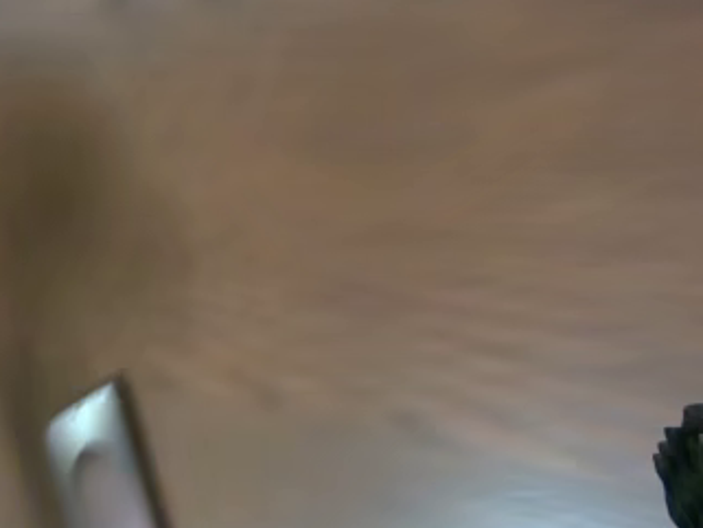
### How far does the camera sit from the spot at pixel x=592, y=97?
0.308 m

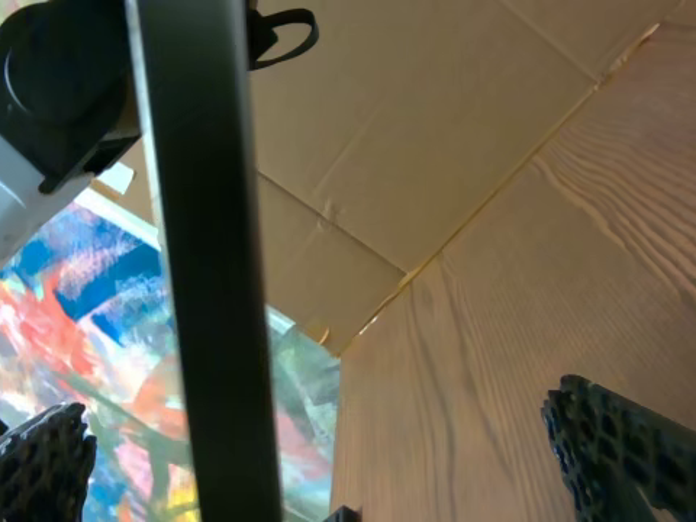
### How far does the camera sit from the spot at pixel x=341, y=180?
0.732 m

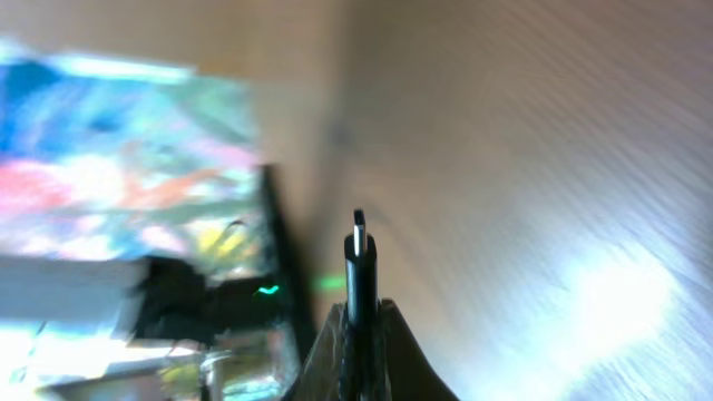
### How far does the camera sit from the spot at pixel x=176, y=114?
0.831 m

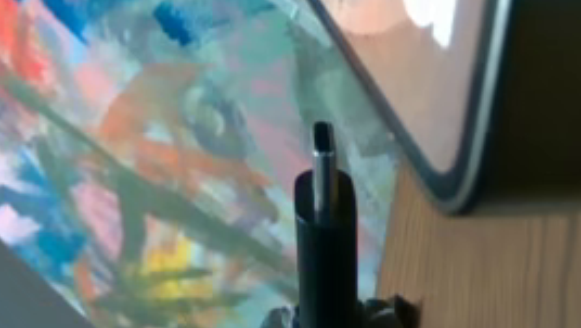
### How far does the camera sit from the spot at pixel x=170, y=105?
1.006 m

